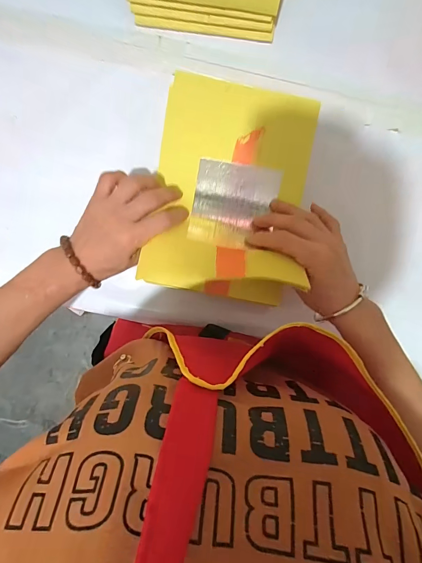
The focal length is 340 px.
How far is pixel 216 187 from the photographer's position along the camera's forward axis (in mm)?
365

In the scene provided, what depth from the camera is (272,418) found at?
185 mm

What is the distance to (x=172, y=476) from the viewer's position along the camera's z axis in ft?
0.494

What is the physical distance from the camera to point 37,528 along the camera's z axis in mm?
143

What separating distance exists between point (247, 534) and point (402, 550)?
2.76 inches

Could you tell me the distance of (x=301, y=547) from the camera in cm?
14.6

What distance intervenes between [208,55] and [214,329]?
1.062ft

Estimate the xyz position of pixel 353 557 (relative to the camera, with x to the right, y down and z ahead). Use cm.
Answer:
(6.1, 11.7, 14.2)

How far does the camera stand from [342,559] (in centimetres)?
14.3

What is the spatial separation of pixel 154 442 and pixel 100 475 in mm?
27

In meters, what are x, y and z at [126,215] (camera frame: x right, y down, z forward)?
(-0.079, -0.061, 0.311)

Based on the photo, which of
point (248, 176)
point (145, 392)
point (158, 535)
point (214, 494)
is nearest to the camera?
point (158, 535)

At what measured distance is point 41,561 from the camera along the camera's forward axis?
133 mm

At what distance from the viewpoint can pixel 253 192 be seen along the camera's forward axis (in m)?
0.366

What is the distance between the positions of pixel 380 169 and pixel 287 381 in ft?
1.033

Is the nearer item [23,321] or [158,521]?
[158,521]

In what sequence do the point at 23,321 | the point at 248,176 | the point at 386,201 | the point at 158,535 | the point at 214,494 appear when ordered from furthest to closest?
the point at 386,201 → the point at 248,176 → the point at 23,321 → the point at 214,494 → the point at 158,535

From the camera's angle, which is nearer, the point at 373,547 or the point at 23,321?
the point at 373,547

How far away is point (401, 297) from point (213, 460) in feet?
1.219

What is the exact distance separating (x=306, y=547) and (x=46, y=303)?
0.278 m

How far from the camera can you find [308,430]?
0.591ft

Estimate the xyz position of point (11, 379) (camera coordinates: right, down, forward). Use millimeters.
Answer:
(-744, 365, 1248)
